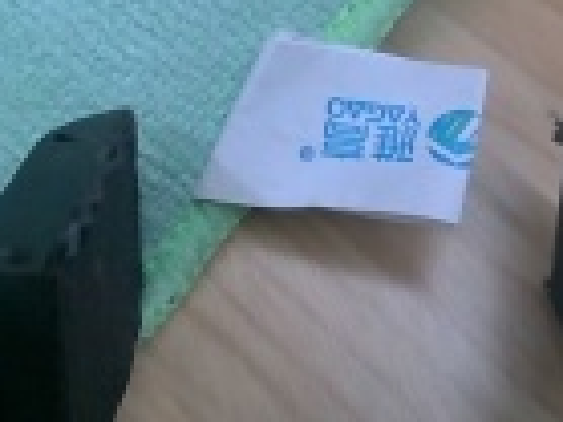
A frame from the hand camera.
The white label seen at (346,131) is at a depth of 10.1 cm.
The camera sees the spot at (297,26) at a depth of 11.5 cm.
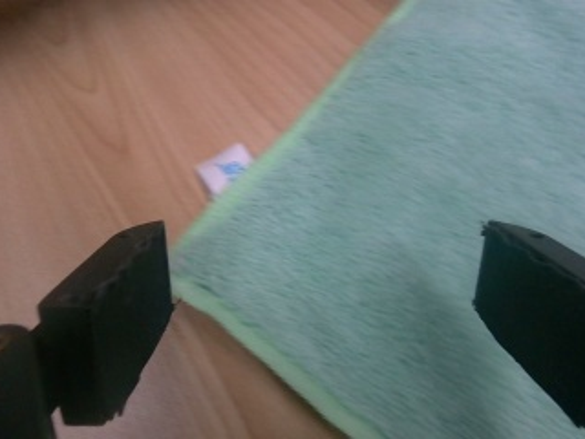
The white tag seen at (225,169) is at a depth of 15.3 cm.
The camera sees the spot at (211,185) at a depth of 15.0 cm.
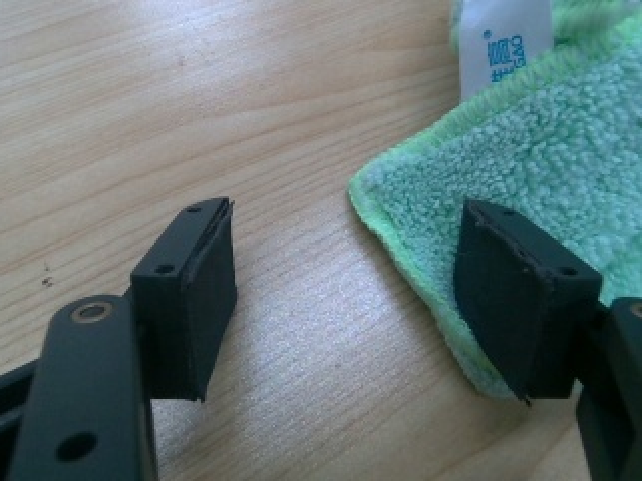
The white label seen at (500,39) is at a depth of 10.4 cm.
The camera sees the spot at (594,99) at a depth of 9.2 cm.
